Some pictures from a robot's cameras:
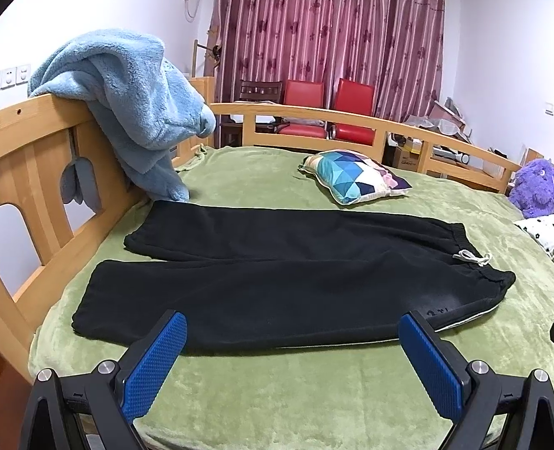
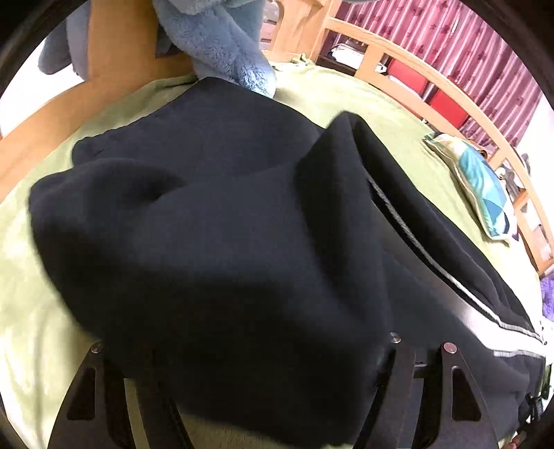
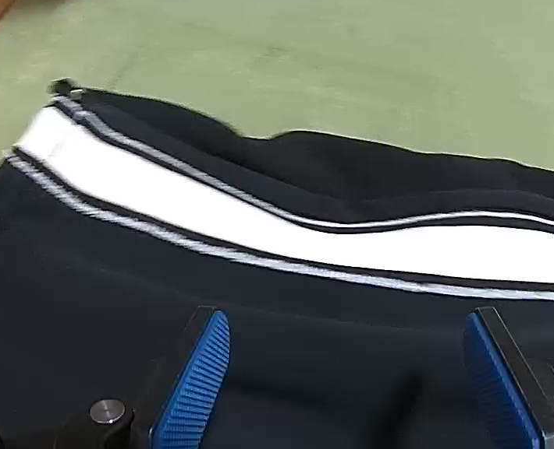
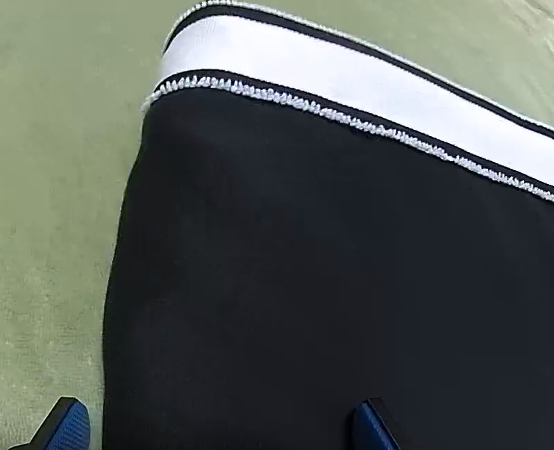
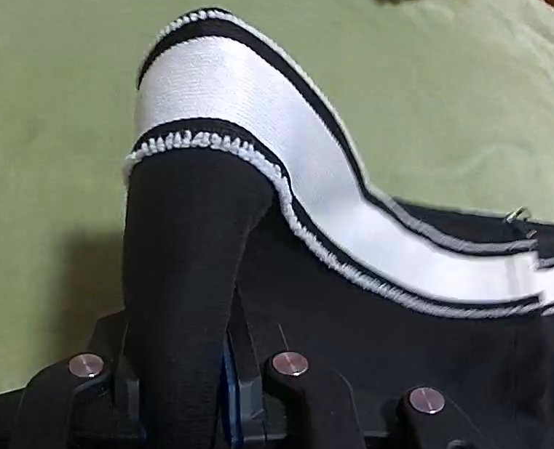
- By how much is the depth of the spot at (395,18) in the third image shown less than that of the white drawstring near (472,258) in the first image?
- 184 mm
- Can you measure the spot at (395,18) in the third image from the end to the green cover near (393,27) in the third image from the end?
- roughly 16 mm
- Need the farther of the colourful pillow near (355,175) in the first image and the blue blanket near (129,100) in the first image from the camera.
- the colourful pillow
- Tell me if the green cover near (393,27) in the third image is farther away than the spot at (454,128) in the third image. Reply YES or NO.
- YES
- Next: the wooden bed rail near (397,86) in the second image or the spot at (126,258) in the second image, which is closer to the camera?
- the spot at (126,258) in the second image
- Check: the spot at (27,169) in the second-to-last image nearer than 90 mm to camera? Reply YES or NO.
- NO
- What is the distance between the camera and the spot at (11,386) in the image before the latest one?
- roughly 101 mm
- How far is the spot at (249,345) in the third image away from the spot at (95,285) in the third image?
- roughly 71 mm
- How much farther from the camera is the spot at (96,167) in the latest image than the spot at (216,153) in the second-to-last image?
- 112 mm
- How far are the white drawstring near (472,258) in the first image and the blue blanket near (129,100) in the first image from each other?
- roughly 910 mm
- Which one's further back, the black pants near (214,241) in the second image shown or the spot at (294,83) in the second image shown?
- the spot at (294,83) in the second image shown
